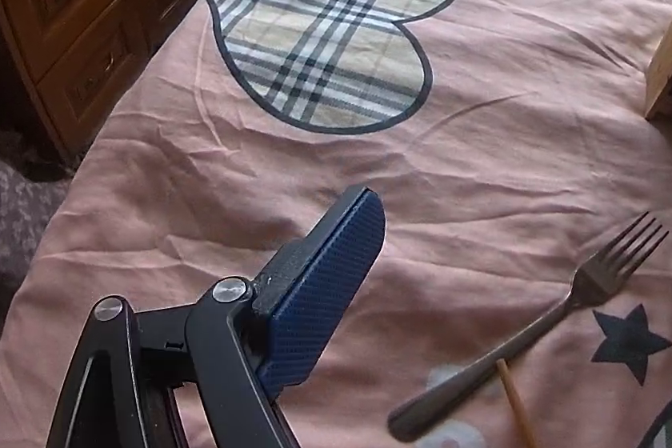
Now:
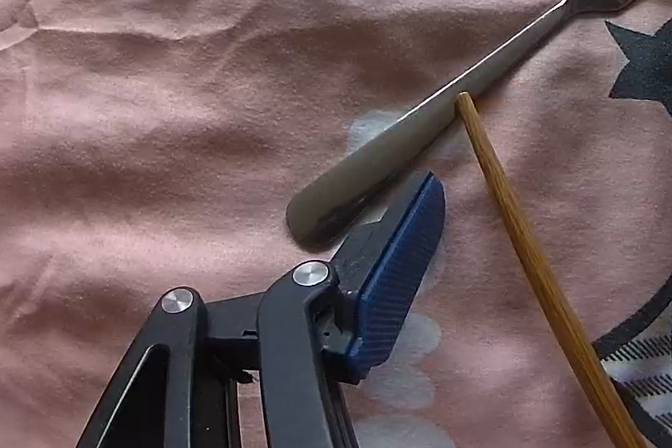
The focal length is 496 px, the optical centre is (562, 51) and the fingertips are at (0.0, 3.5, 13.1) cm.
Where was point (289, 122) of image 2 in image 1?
[389, 366]
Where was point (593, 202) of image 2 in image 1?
[575, 423]
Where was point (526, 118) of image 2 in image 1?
[538, 374]
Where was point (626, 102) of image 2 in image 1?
[601, 364]
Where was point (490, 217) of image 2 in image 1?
[513, 429]
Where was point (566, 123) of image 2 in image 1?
[562, 377]
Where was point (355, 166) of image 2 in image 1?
[432, 397]
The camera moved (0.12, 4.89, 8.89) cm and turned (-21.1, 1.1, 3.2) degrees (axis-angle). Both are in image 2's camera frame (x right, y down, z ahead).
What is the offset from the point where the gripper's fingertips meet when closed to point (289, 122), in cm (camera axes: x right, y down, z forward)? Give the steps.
Match in image 1: (389, 366)
Lens distortion: large, but it mostly cancels out here
Corrected for the turn = (389, 366) rotated by (21.1, -1.1, -3.2) degrees = (414, 159)
Parallax in x = 414 − 289 = 125 px
Pixels from centre = 414 − 562 = -148 px
Depth = (focal length × move right − pixels from centre × move ahead) / parallax = (496 × 0.12 − (-148) × 8.89) / 125 = (59.52 − (-1315.72)) / 125 = 1375.24 / 125 = 11.0 cm
Right of the camera ≈ -6.9 cm
Down from the camera ≈ 1.8 cm
Offset = (right, down, depth) − fingertips = (-6.9, 1.8, 11.0) − (0.0, 3.5, 13.1) = (-6.9, -1.7, -2.1) cm
Between the fingers? no
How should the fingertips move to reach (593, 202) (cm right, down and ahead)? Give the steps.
Match in image 1: (575, 423)
Lens distortion: too large to triangulate
Estimated depth ≈ 13.0 cm
Right of the camera = (x − centre x) × depth / focal length = (593 − 562) × 13.0 / 496 = 0.8 cm
Down from the camera = (y − centre y) × depth / focal length = (202 − 51) × 13.0 / 496 = 4.0 cm
Offset = (right, down, depth) − fingertips = (0.8, 4.0, 13.0) − (0.0, 3.5, 13.1) = (0.8, 0.5, -0.1) cm
Between the fingers? yes
